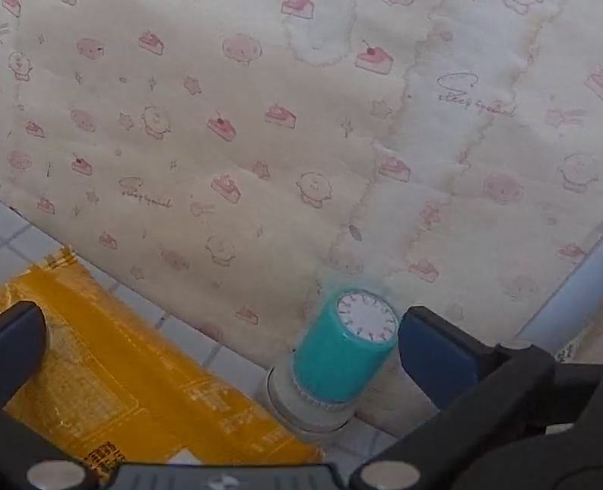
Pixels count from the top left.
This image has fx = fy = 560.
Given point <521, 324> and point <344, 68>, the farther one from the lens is point <521, 324>.
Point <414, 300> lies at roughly 18.6 centimeters from the camera.
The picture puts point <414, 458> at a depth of 6.6 centimeters.
